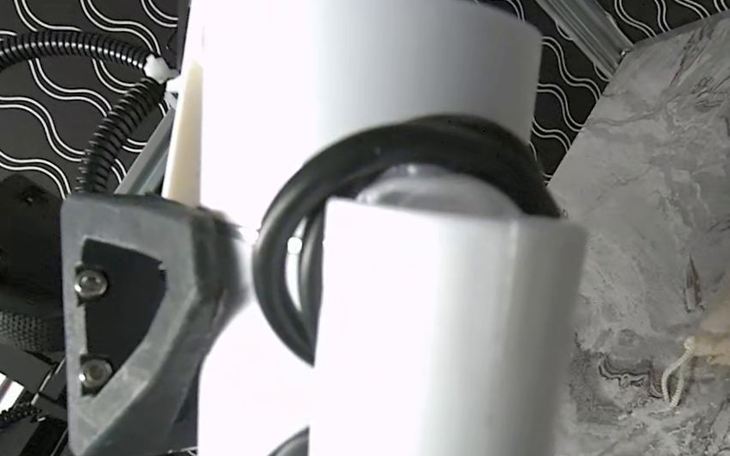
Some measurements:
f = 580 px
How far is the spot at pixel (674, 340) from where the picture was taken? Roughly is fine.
Around 42 centimetres.
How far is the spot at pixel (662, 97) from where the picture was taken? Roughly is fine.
Around 63 centimetres.
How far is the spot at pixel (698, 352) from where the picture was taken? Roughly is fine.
Around 39 centimetres.
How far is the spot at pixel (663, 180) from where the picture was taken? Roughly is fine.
Around 54 centimetres.
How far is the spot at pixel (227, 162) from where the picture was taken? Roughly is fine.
Around 10 centimetres.
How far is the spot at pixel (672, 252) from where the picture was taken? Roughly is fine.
Around 48 centimetres.
